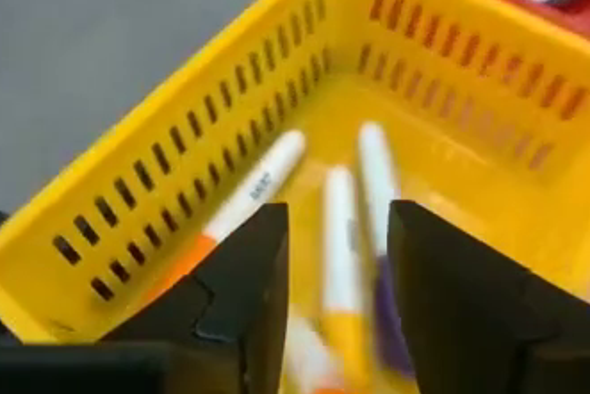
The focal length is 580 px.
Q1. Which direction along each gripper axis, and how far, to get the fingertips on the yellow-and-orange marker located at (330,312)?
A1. 1 mm right, 52 mm down, 43 mm forward

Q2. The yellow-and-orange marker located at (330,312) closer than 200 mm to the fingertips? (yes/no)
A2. Yes

